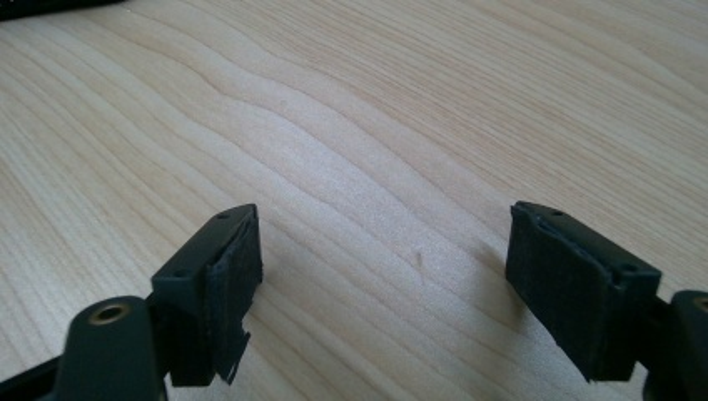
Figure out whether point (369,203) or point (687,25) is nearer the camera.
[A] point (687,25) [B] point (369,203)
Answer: [B]
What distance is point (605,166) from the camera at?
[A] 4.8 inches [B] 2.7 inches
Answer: [A]
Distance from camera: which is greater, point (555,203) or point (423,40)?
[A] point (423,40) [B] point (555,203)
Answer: [A]
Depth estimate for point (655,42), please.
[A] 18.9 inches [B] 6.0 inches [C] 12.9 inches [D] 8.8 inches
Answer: [B]
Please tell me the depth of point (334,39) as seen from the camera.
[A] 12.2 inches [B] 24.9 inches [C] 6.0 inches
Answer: [C]
